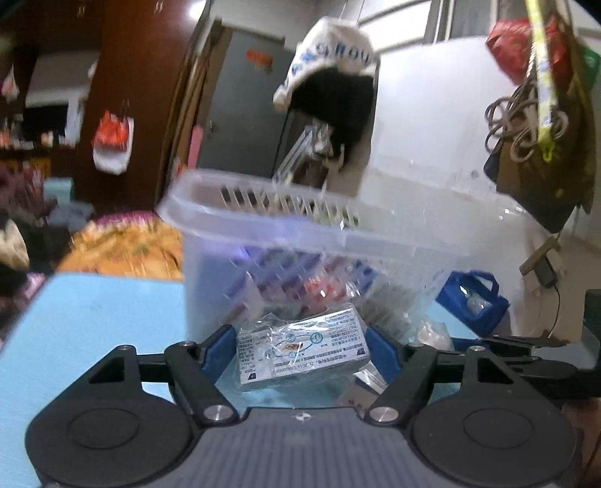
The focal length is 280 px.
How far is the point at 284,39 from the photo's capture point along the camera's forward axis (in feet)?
7.211

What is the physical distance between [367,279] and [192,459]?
0.194 metres

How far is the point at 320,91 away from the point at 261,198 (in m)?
1.104

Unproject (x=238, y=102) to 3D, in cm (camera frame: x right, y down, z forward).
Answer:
(-58.1, -153.7, 225.6)

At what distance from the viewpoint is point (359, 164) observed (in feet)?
4.468

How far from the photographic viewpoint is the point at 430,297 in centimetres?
26.8

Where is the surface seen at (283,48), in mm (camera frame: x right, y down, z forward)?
(-162, -2141, 2125)

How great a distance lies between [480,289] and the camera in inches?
27.07

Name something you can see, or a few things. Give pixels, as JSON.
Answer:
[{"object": "clear basket", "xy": [263, 210]}, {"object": "film-wrapped printed box", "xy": [301, 347]}]

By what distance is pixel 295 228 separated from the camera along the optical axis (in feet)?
0.559

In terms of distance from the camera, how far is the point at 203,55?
202.9 centimetres

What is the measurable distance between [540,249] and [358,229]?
1.761 feet

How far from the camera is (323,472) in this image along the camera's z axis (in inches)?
1.75

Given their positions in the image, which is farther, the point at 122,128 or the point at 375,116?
the point at 122,128

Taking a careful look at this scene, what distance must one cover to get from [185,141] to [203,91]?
21.28 inches

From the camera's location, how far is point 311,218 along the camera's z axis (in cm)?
36.9

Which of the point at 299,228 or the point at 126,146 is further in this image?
the point at 126,146

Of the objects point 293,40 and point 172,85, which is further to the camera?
point 293,40
